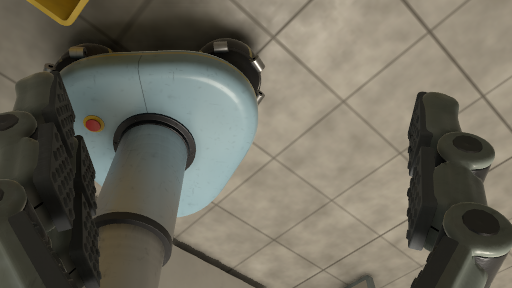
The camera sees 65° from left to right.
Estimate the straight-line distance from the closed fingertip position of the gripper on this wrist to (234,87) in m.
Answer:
0.757

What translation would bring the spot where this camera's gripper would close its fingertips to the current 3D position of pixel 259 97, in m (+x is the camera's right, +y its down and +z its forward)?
(0.013, -0.110, 0.891)

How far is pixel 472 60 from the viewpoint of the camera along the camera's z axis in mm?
1149

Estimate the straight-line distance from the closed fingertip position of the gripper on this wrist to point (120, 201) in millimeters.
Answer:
638

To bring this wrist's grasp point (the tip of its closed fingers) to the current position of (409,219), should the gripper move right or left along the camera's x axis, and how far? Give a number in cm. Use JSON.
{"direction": "right", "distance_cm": 4.6}

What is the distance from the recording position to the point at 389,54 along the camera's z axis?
113.2cm

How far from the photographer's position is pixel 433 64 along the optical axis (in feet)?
3.786

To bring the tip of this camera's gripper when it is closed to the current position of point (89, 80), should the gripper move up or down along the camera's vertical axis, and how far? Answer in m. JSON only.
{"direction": "up", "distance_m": 0.128}

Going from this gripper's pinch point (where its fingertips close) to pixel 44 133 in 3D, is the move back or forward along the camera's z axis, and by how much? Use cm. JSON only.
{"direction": "back", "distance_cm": 4.2}

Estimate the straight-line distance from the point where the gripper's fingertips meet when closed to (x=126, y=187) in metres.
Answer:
0.660

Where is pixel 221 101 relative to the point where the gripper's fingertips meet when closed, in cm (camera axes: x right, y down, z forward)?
(-7.4, -8.7, 76.4)

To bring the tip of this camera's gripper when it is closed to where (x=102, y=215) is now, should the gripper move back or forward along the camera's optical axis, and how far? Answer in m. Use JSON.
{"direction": "forward", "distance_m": 0.558}

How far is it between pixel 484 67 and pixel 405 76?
22.5cm

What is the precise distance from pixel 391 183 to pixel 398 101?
1.128 feet

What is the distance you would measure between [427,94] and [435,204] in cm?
5.1

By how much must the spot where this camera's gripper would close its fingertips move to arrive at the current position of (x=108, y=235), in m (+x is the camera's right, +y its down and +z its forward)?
(-0.244, 0.162, 0.533)

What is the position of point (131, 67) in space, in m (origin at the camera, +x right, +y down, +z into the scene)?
(-0.266, -0.163, 0.862)

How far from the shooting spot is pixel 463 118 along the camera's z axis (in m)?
1.271

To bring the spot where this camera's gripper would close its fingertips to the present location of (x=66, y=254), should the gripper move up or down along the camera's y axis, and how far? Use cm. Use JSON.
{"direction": "down", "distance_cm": 3.8}

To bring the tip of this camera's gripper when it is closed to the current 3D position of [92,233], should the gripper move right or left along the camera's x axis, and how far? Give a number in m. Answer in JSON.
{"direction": "left", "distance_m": 0.046}
